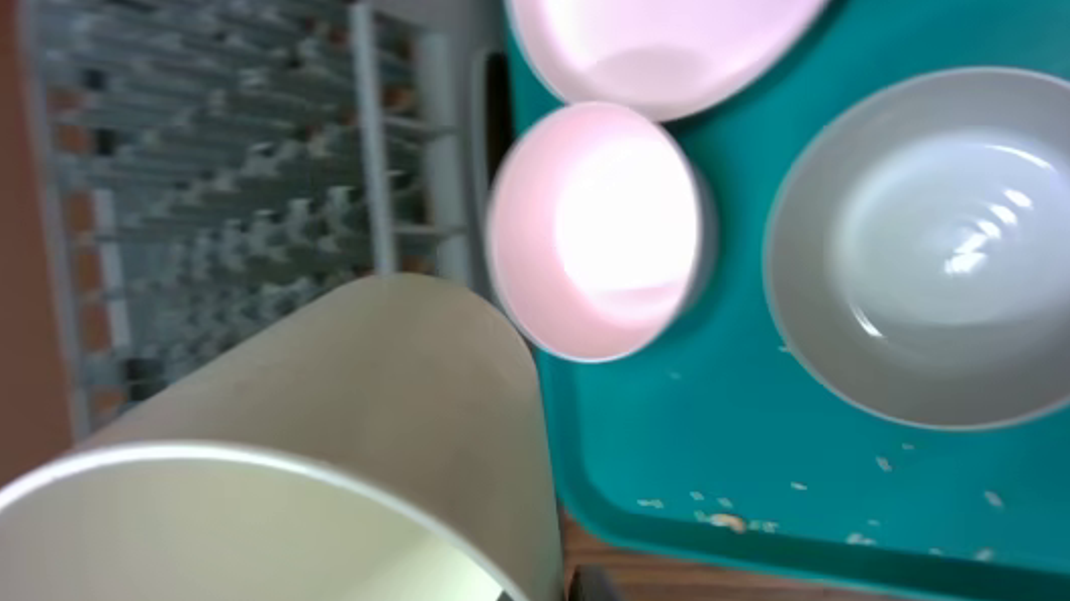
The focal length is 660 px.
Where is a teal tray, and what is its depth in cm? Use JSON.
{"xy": [1038, 521], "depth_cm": 25.2}
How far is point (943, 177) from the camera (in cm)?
25.4
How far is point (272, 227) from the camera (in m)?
0.502
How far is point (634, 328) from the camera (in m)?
0.326
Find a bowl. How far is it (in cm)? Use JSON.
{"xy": [975, 231], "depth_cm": 25.0}
